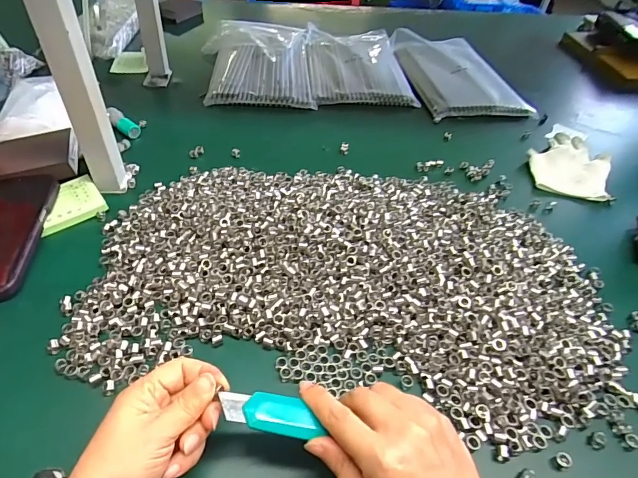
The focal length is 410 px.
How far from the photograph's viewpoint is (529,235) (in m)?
0.483

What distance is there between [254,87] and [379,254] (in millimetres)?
426

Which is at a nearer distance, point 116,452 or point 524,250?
point 116,452

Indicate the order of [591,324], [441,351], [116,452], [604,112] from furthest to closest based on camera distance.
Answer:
[604,112], [591,324], [441,351], [116,452]

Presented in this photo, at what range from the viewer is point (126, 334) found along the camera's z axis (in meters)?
0.360

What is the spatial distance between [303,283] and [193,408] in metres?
0.167

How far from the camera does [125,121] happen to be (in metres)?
0.594

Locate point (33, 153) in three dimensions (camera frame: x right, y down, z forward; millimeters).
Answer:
(-359, -107, 502)

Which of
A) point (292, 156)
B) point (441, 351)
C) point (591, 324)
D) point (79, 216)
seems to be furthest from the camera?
point (292, 156)

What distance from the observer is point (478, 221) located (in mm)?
491

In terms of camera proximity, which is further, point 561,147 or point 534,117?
point 534,117

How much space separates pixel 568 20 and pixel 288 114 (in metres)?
1.015

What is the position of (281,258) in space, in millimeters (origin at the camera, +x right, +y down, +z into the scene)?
(-39, 20, 420)

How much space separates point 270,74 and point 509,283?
0.550 meters

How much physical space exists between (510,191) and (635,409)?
0.294 m

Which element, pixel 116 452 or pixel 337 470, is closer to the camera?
pixel 116 452

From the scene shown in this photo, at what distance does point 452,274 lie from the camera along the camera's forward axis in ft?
1.396

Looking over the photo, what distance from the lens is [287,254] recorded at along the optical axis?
16.56 inches

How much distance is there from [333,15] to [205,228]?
89.4 cm

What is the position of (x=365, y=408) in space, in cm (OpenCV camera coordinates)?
(2.9, 10.8, 26.3)

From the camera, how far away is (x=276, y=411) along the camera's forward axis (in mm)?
275

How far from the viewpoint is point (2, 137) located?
517 mm

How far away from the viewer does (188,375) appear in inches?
11.21
